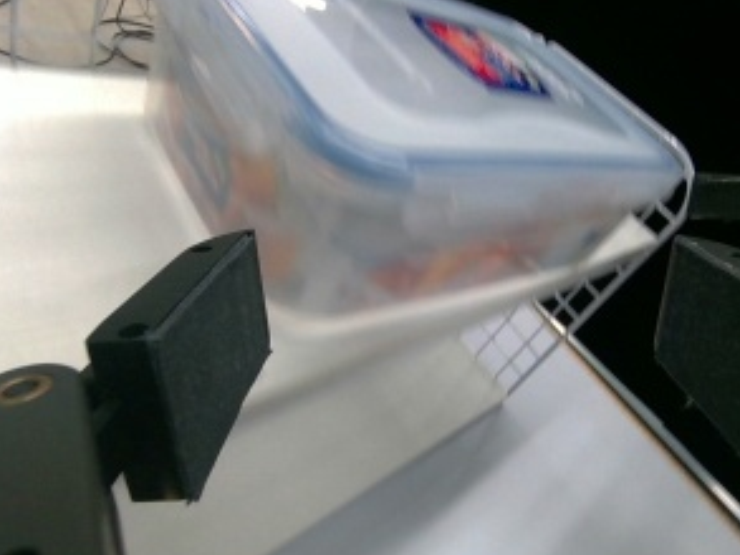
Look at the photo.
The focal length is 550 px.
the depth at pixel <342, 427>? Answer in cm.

37.8 centimeters

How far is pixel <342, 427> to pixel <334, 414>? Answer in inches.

0.4 inches

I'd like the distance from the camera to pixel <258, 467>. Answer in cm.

33.6 centimeters

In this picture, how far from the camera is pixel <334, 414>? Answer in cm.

38.2 centimeters

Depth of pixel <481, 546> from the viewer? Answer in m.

0.371 meters

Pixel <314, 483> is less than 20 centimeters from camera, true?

no

